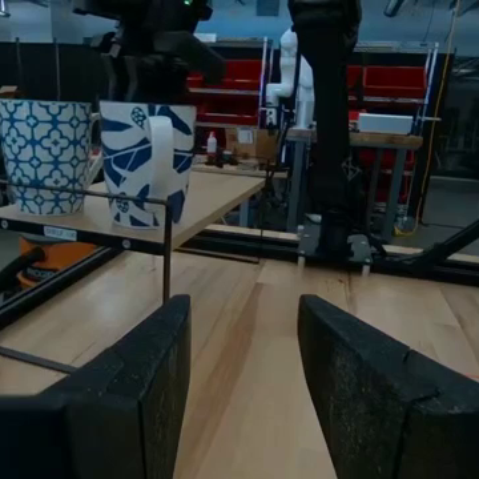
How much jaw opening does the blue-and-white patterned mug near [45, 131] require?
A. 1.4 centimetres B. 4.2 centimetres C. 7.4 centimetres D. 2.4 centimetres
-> C
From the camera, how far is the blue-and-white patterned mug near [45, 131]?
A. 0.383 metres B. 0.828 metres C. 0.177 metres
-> A
